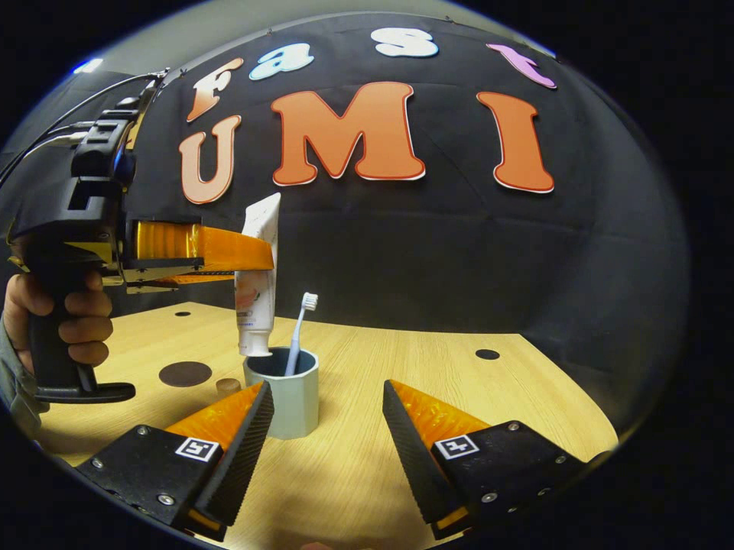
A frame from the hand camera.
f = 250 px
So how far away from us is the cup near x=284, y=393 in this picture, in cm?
20 cm
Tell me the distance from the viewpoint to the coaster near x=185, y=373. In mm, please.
283 mm
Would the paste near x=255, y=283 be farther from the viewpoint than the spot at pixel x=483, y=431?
yep
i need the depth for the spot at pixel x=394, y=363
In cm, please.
41 cm
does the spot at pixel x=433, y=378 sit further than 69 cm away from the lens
nope
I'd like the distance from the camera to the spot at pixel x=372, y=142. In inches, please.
18 in
